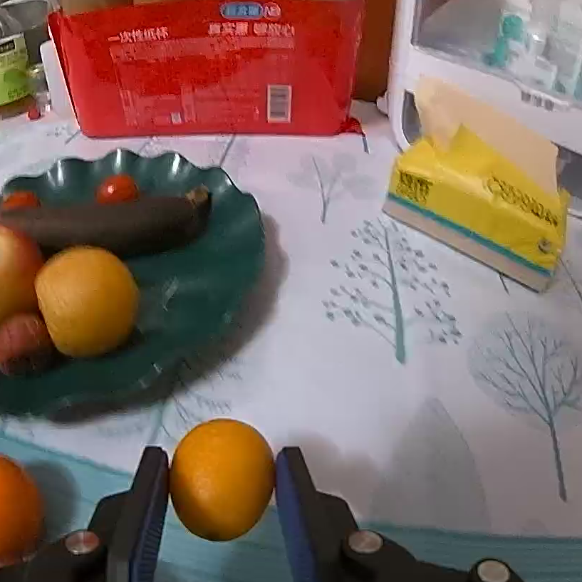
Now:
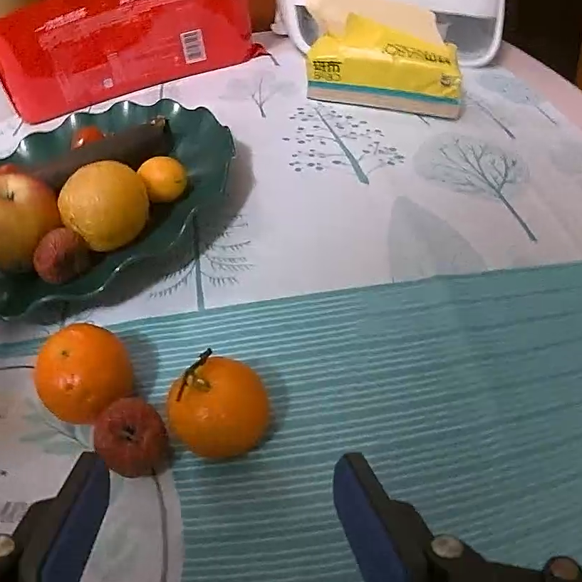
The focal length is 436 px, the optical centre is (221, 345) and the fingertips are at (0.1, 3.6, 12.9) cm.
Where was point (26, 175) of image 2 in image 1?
[17, 233]
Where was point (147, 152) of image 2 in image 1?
[167, 236]
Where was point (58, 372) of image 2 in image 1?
out of view
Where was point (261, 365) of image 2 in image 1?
[168, 571]
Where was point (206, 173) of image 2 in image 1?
[219, 288]
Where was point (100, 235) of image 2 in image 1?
[64, 341]
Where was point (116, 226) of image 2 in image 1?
[84, 338]
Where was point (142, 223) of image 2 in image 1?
[121, 337]
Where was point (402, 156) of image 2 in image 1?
[459, 332]
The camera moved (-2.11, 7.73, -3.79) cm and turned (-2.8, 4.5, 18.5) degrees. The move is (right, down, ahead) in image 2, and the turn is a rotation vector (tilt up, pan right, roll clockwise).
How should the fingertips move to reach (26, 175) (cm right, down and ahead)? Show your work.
Match in image 1: (17, 233)
Lens distortion: too large to triangulate
Estimated depth ≈ 23.7 cm
Right of the camera ≈ -12.1 cm
Down from the camera ≈ -10.6 cm
From the fingertips = (right, down, depth) - fingertips = (-12.1, -10.6, 23.7) - (0.1, 3.6, 12.9) = (-12.2, -14.2, 10.8) cm
Between the fingers? no
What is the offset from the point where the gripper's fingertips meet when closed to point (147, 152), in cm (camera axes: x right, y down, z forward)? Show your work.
Match in image 1: (167, 236)
Lens distortion: too large to triangulate
Estimated depth ≈ 29.0 cm
Right of the camera ≈ -5.3 cm
Down from the camera ≈ -14.0 cm
From the fingertips = (right, down, depth) - fingertips = (-5.3, -14.0, 29.0) - (0.1, 3.6, 12.9) = (-5.4, -17.6, 16.1) cm
Between the fingers? no
